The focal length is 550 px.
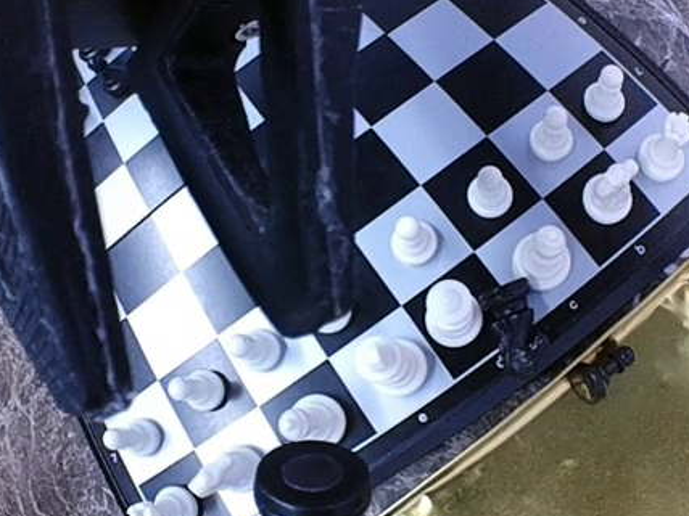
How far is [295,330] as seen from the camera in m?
0.08

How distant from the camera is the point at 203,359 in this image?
20.3cm

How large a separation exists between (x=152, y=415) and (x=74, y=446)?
6.1cm

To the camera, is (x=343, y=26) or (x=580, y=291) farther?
(x=580, y=291)

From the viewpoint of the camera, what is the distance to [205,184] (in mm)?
94

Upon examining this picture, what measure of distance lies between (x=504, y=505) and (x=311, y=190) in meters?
0.16

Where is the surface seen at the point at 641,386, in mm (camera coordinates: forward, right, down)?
(176, 107, 46)

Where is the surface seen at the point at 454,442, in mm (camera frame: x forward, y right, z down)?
(188, 40, 66)

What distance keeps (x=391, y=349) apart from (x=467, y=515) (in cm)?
7.0

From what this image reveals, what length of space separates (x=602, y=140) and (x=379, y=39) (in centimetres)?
10.0

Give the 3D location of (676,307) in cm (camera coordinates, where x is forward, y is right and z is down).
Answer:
(17.8, 12.3, 1.8)

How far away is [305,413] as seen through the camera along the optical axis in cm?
17.7

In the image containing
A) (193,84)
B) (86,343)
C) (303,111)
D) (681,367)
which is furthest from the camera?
(681,367)

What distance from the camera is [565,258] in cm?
17.4

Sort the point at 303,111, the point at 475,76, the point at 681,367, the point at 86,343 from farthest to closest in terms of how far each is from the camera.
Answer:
the point at 475,76 → the point at 681,367 → the point at 303,111 → the point at 86,343

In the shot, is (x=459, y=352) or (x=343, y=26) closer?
(x=343, y=26)

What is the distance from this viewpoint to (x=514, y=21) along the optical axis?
207mm

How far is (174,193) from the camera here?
225 millimetres

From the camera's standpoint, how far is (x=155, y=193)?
0.23 meters

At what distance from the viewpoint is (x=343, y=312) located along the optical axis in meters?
0.08

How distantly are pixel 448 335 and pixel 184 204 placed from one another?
120 mm

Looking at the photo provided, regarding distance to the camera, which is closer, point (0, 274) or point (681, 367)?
point (0, 274)

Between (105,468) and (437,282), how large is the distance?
0.15 metres
